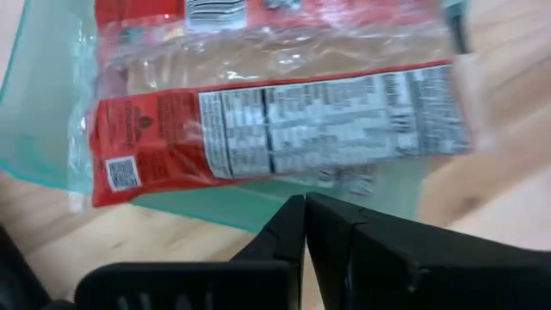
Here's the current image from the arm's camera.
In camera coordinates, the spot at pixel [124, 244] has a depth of 18 cm.
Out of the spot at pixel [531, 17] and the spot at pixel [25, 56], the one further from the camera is the spot at pixel [531, 17].
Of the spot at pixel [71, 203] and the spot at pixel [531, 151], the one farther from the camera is the spot at pixel [531, 151].
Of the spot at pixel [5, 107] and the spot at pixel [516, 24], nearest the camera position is the spot at pixel [5, 107].
